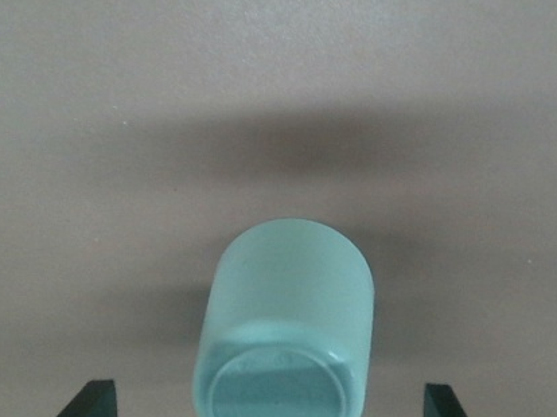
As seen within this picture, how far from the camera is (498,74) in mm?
211

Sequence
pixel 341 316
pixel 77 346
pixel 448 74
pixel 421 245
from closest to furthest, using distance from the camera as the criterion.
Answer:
pixel 341 316
pixel 448 74
pixel 421 245
pixel 77 346

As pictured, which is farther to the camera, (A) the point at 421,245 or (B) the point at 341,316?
(A) the point at 421,245

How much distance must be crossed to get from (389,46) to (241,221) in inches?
3.92

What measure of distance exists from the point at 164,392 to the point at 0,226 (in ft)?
0.368

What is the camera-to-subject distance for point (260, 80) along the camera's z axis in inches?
8.70

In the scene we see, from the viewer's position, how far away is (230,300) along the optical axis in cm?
18.8

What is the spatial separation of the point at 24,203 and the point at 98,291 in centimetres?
5.3

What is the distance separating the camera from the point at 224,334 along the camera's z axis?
0.561 feet

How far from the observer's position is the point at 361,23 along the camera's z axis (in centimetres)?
21.1

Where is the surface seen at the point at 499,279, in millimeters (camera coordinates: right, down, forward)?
(102, 33, 234)

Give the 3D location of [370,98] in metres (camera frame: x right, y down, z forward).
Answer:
(0.039, -0.046, 0.219)

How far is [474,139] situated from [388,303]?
85 millimetres

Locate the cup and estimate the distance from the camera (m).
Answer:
(280, 361), 0.163 m

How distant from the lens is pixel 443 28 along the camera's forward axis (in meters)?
0.208

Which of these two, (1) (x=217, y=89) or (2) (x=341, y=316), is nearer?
(2) (x=341, y=316)

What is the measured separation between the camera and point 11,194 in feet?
0.803

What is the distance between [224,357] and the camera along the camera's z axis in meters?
0.167
